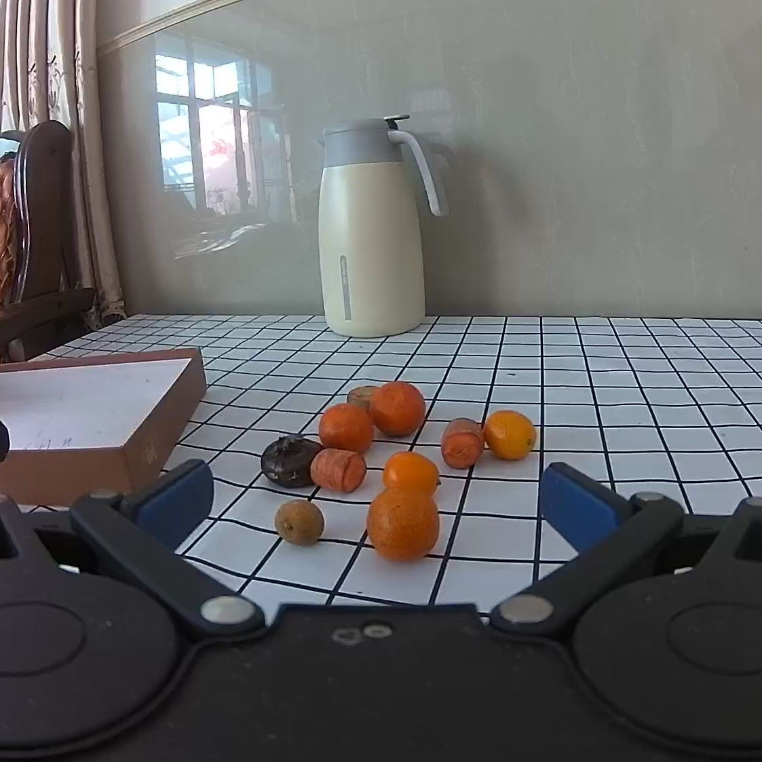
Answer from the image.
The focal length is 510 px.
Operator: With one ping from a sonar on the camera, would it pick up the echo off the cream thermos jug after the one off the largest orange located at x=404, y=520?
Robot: Yes.
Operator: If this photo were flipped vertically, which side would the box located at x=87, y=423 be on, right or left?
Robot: Left.
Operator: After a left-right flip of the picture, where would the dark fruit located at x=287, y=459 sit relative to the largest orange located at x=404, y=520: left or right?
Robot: Right.
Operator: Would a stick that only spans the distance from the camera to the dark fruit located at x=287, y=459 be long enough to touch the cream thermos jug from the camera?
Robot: No.
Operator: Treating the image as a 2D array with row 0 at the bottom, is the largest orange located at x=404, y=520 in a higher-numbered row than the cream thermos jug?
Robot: No.
